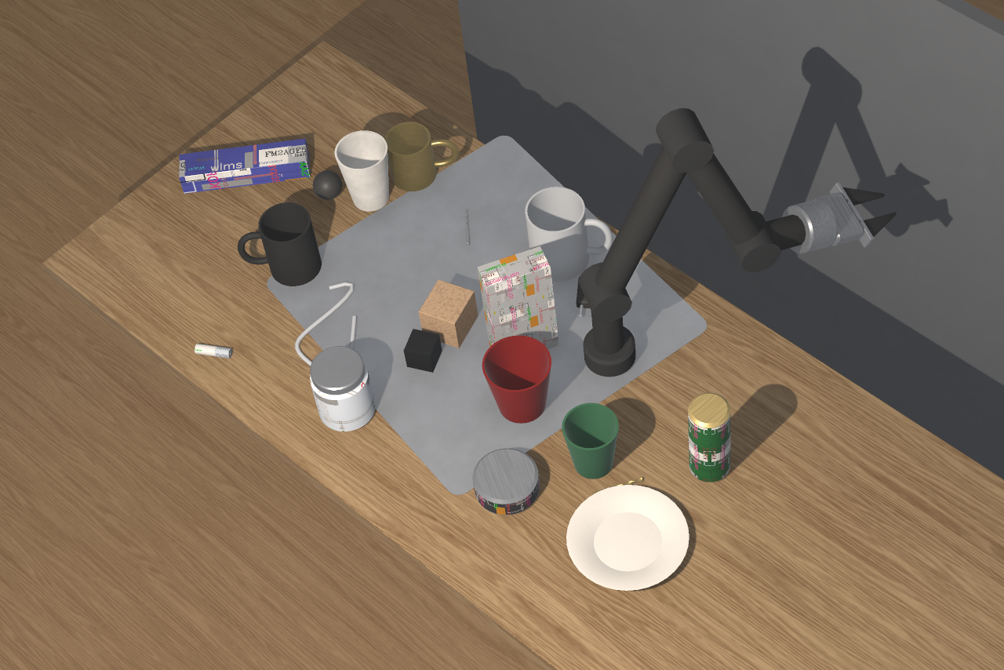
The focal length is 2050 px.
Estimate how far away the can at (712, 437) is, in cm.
261.4
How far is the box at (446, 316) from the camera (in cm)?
279.9
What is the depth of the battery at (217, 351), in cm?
285.9
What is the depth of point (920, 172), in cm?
281.4
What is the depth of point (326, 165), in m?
3.024
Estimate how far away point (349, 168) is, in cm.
287.8
